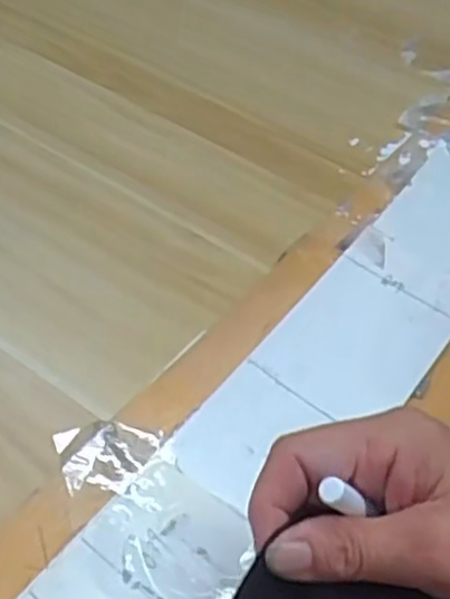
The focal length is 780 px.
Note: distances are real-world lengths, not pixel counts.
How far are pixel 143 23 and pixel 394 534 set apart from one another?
17.72 inches

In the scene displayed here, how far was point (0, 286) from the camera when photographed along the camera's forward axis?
426 millimetres

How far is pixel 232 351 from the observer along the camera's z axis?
0.41 m

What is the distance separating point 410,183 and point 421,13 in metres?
0.22

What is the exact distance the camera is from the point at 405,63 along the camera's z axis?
59.4 centimetres

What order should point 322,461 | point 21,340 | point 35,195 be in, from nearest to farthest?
point 322,461 → point 21,340 → point 35,195

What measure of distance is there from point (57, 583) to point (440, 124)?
1.289ft

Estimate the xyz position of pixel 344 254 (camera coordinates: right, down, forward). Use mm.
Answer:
(68, -25, 448)

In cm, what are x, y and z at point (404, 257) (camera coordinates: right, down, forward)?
(10.2, -2.4, 45.2)

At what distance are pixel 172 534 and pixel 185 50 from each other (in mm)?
377

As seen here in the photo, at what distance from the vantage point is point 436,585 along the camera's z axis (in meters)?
0.27

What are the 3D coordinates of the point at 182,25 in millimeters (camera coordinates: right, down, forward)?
(-32, -208, 592)

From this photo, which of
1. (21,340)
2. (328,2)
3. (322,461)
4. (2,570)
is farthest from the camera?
(328,2)

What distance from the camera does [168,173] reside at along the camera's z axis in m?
0.50

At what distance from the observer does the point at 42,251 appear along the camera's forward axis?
1.449 feet

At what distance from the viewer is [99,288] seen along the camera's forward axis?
0.43 metres

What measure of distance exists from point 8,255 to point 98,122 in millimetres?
132

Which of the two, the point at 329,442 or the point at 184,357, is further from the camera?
the point at 184,357

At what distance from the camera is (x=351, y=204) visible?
19.10 inches

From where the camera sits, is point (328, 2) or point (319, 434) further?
point (328, 2)

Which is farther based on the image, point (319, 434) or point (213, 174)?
point (213, 174)

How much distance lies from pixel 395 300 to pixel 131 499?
187mm

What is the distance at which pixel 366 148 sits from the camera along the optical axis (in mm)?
530
